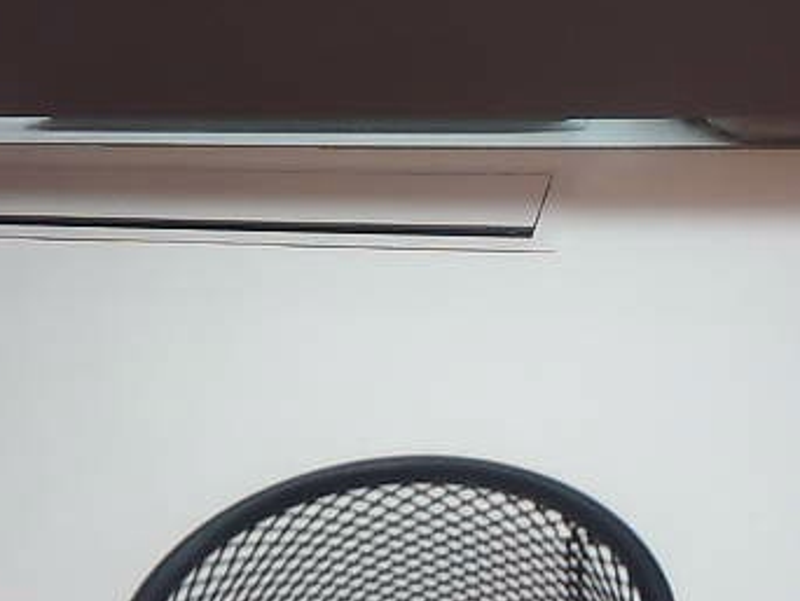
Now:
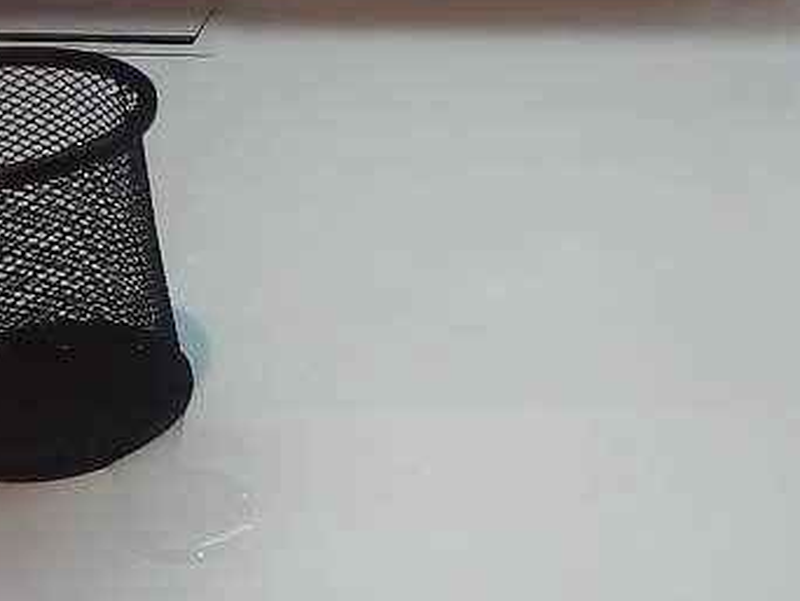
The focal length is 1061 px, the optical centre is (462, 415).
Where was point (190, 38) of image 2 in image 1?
[528, 230]
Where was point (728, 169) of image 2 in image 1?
out of view
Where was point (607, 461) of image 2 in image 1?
out of view
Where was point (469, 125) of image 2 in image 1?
out of view
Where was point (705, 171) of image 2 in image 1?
out of view
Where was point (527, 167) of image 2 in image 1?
out of view
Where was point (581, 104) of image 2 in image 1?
out of view
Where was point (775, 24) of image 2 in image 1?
out of view
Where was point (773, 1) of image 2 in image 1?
out of view
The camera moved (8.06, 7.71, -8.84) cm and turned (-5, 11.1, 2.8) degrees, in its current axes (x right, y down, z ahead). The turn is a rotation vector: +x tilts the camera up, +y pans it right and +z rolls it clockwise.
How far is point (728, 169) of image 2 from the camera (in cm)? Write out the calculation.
Same point in image 1: out of view, so can't triangulate
Depth ~ 49.4 cm
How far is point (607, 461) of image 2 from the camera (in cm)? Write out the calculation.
Same point in image 1: out of view, so can't triangulate
Depth ~ 32.5 cm
